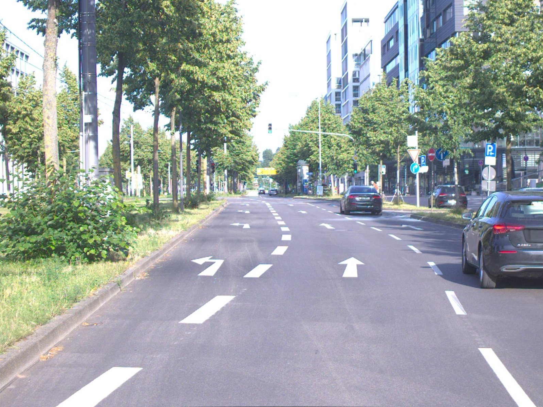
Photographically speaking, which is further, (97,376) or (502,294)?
(502,294)

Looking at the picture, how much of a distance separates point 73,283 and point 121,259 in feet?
18.1

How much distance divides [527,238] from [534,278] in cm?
56

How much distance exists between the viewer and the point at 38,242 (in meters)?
18.4

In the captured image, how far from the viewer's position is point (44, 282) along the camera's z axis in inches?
596

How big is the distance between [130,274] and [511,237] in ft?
18.4

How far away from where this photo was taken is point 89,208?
18.9 metres

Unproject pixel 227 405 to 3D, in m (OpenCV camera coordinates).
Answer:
(-0.31, 1.41, 8.20)

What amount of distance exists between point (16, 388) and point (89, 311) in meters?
3.90

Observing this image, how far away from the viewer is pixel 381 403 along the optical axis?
324 inches

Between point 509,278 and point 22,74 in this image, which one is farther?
point 22,74

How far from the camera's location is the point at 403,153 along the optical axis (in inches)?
3084

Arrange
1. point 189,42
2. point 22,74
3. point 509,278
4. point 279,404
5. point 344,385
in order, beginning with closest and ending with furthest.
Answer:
point 279,404 → point 344,385 → point 509,278 → point 189,42 → point 22,74

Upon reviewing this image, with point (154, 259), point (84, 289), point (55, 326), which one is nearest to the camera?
point (55, 326)

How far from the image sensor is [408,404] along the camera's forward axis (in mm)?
8259

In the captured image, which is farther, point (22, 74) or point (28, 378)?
point (22, 74)

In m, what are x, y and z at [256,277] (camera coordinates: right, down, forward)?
(-0.25, 1.20, 18.84)

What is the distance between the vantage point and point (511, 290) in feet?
55.9

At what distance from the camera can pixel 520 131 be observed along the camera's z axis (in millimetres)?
37557

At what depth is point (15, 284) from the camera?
50.5 ft

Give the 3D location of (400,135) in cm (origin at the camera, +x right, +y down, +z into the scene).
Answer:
(762, -398, 6858)

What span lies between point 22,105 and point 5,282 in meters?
54.3

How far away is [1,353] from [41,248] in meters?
9.59
